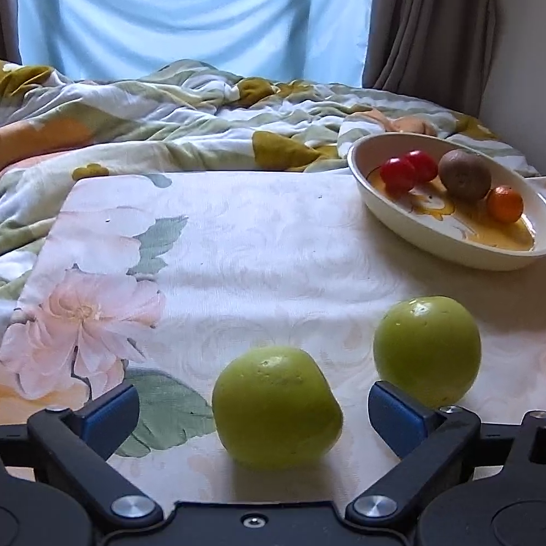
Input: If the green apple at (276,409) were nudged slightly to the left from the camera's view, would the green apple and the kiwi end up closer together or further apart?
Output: further apart
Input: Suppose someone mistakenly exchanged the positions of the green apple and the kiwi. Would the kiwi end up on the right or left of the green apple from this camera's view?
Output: left
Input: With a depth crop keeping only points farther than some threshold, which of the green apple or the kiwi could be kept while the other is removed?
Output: the kiwi
